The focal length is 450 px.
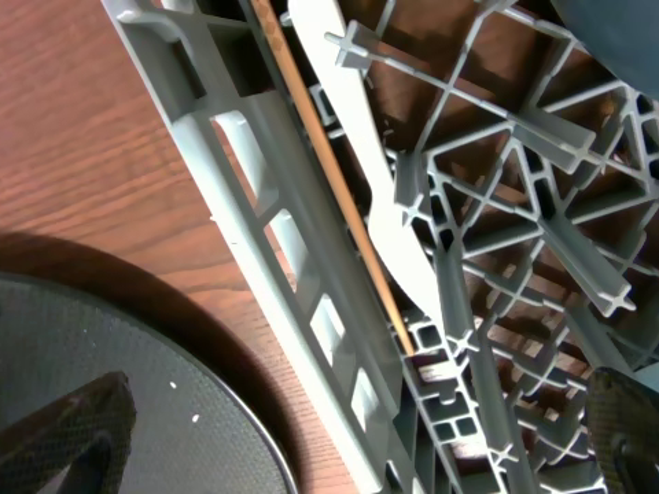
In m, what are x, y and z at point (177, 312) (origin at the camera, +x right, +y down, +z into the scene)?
(-0.095, 0.041, 0.288)

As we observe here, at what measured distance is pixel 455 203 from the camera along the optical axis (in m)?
0.22

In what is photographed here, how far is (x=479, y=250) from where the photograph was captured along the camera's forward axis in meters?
0.22

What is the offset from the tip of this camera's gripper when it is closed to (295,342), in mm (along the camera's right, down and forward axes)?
(-18, -1, 63)

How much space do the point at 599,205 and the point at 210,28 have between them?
0.611 ft

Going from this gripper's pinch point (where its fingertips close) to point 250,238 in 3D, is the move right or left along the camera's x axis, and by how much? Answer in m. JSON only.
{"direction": "left", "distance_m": 0.032}

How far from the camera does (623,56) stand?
0.14 meters

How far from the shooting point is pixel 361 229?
0.22m

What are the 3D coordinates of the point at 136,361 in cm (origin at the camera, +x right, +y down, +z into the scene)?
(-12.7, 7.6, 30.4)

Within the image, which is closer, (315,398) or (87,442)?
(87,442)

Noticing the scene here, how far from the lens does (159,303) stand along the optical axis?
288 mm

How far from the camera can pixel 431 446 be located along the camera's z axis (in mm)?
264

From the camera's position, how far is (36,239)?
0.29 metres

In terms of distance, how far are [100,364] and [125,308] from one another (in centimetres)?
4.9

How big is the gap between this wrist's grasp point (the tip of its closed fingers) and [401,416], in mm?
151

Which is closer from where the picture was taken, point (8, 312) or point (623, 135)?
point (623, 135)

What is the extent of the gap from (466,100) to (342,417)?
0.493 feet

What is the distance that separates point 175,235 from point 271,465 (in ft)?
0.58

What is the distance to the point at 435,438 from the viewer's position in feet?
0.87

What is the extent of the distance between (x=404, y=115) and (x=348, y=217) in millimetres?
57

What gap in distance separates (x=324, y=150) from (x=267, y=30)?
57 mm

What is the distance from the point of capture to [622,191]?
20.1 cm

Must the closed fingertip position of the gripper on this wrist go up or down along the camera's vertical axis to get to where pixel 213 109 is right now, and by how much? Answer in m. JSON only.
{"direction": "up", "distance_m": 0.080}

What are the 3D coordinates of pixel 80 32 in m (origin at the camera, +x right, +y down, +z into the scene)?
(-0.126, -0.109, 0.232)

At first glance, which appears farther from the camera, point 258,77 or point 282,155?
point 258,77

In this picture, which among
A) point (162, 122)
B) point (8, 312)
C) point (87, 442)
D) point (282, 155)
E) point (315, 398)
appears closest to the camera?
point (87, 442)

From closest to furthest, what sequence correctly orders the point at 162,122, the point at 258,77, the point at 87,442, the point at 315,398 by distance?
the point at 87,442
the point at 315,398
the point at 258,77
the point at 162,122
